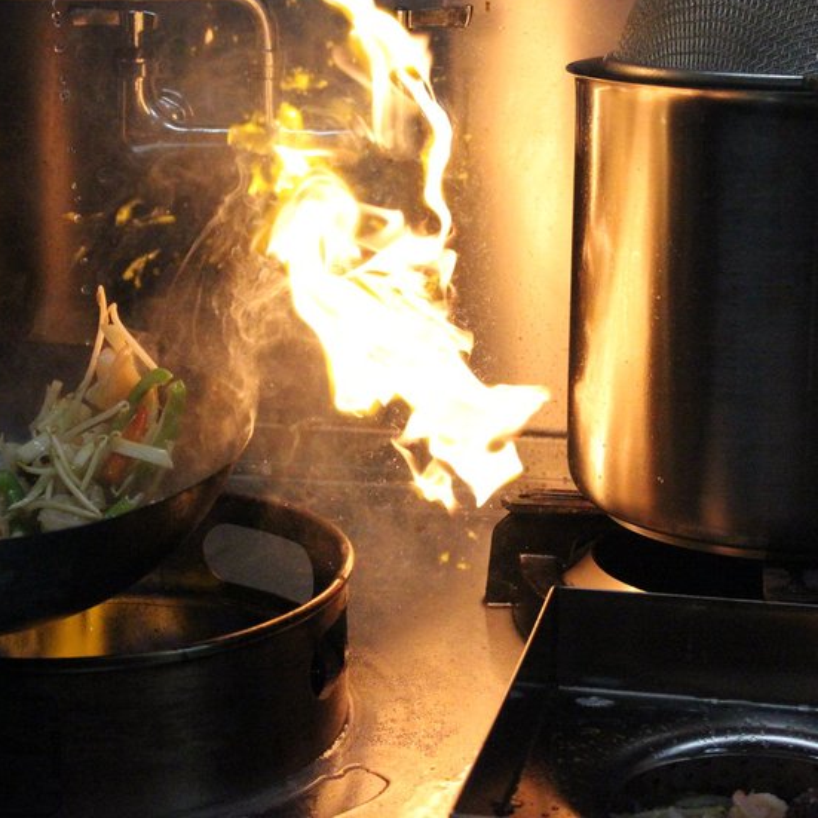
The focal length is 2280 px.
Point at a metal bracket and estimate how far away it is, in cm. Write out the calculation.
Position in the image: (435, 17)
Endpoints: (395, 17), (471, 17)
Size in the image = 471 - 395 = 76 px
Physical size ≈ 6.4 cm
Depth = focal length * physical size / size in the image = 2280 * 6.4 / 76 = 192.0 cm
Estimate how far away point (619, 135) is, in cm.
163.4
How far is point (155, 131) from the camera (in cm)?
196.3
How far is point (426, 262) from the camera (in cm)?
198.5
